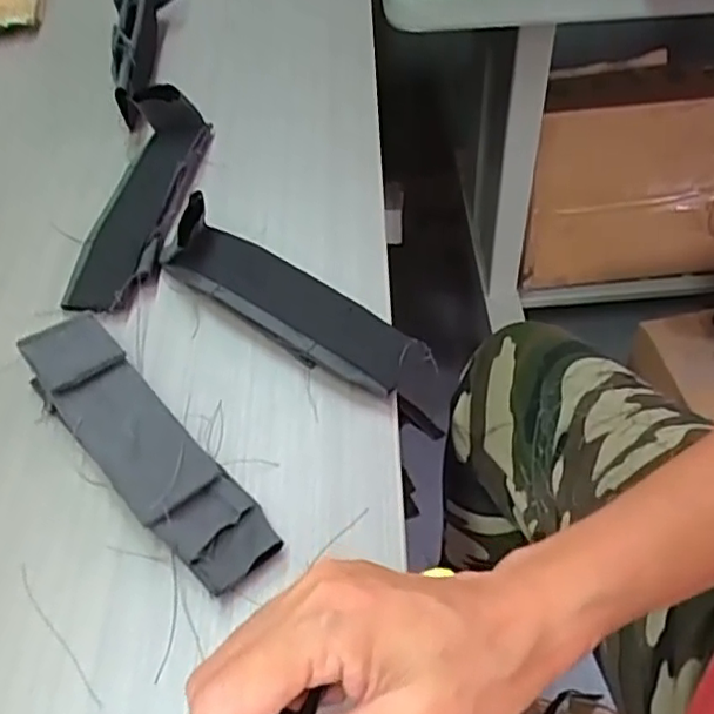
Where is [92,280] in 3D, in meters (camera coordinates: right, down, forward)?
(-0.172, -0.050, 0.476)

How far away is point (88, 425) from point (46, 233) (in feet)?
0.632

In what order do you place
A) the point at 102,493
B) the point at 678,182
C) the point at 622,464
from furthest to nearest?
the point at 678,182
the point at 622,464
the point at 102,493

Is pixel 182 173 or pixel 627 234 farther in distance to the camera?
pixel 627 234

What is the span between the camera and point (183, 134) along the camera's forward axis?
55.8 centimetres

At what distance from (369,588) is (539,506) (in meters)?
0.344

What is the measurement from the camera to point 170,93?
544 millimetres

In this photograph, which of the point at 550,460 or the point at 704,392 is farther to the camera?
the point at 704,392

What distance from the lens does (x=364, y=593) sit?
0.750 feet

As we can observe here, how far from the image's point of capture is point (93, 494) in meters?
0.387

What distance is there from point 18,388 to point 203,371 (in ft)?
0.362

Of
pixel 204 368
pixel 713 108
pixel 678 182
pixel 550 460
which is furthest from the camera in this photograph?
pixel 678 182

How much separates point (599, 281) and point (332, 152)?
816 millimetres

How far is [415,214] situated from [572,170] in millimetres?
577

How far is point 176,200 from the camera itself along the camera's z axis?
519mm

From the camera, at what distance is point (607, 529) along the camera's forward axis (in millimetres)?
272

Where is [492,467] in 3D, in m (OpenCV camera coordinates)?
(0.109, 0.090, 0.592)

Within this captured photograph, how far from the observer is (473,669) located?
0.224 m

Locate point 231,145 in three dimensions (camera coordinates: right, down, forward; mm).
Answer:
(-98, -167, 576)

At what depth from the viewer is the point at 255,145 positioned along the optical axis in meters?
0.578

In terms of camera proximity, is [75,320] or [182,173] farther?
[182,173]

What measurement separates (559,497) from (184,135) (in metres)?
0.386

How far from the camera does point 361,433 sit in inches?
15.92
